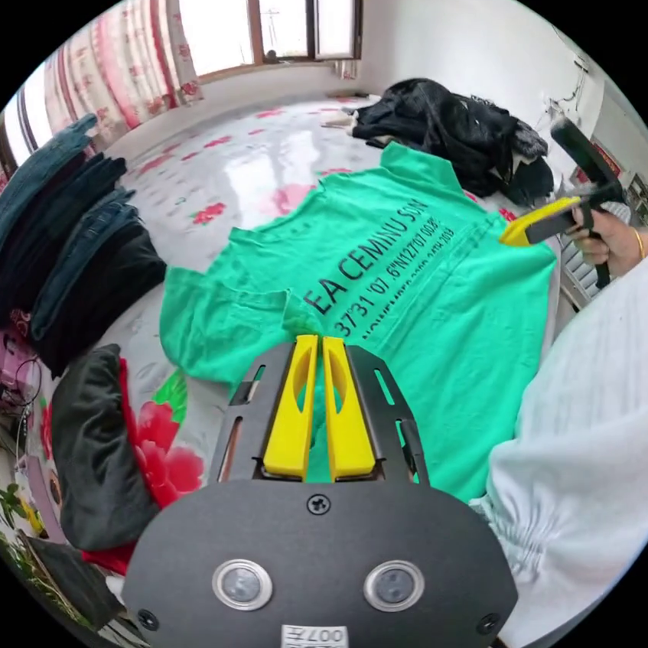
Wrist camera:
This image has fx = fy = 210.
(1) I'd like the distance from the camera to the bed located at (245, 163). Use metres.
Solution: The bed located at (245, 163) sits about 0.508 metres away.
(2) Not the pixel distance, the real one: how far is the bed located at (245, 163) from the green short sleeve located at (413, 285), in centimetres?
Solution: 59.2 centimetres or so.
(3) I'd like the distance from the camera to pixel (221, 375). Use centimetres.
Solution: Approximately 21.3 centimetres.
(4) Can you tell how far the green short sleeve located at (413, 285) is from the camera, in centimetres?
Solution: The camera is 27.6 centimetres from the green short sleeve located at (413, 285).
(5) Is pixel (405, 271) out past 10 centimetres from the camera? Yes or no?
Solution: yes
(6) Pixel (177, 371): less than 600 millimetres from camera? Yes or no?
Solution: yes
